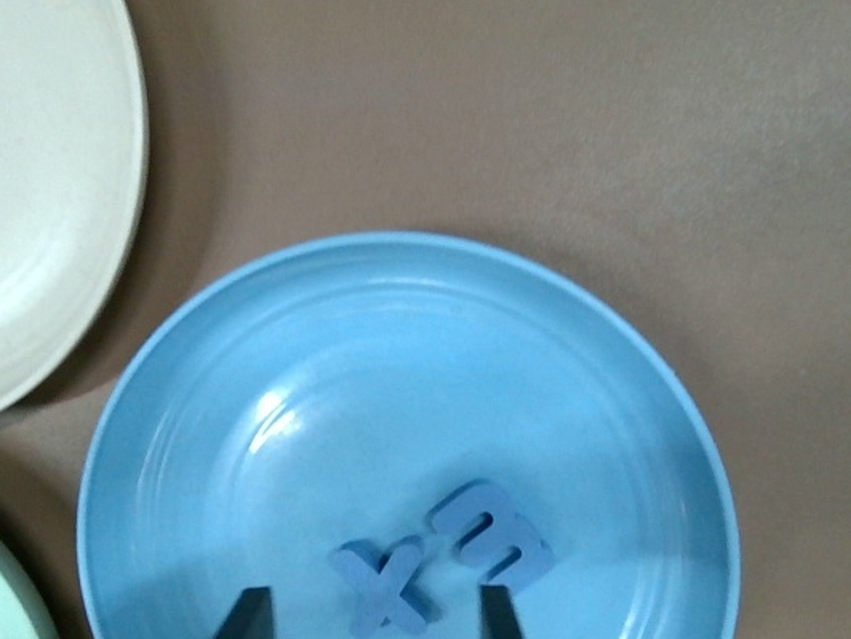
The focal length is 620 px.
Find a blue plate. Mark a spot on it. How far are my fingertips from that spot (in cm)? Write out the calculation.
Where the fingertips would meet: pixel (375, 612), depth ≈ 16.4 cm
Blue plate: pixel (301, 401), depth ≈ 19.5 cm
Ahead = object depth − fingertip depth = 19.5 − 16.4 = 3.1 cm
Right of the fingertips ≈ -2.5 cm
Down from the fingertips ≈ -5.5 cm
Total distance = √(ahead² + right² + down²) = √(3.1² + (-2.5)² + (-5.5)²) = 6.8 cm
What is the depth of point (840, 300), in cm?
18.2
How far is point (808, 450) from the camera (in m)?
0.190
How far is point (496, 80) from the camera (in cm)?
18.5
